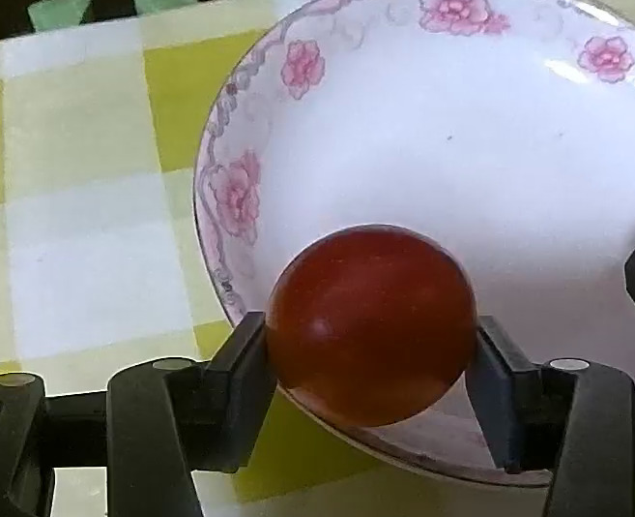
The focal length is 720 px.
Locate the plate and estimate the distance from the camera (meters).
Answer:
[476,112], 0.249 meters

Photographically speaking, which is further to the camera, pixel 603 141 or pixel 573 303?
pixel 603 141

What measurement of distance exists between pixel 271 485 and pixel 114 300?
74 millimetres

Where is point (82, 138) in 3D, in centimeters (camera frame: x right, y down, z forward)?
(-8.4, -4.0, 24.5)

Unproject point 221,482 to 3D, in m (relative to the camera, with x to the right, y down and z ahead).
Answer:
(-0.027, 0.063, 0.196)

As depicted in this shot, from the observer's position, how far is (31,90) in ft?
0.827

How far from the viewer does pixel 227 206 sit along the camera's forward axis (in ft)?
0.674

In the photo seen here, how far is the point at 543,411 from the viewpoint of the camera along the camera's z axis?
0.343 feet

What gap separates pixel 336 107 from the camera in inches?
9.49

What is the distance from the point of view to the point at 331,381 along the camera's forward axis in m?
0.131

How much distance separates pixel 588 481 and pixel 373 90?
19.2 cm

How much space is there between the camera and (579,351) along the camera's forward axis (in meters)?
0.210

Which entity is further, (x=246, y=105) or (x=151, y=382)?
(x=246, y=105)

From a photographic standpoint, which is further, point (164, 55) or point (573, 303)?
point (164, 55)

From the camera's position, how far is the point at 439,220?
0.231 meters

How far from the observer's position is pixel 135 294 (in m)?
0.221

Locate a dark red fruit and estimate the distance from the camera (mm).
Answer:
(371, 325), 127 mm

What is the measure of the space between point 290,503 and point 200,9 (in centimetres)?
18.9

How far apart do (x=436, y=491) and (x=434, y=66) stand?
147 mm
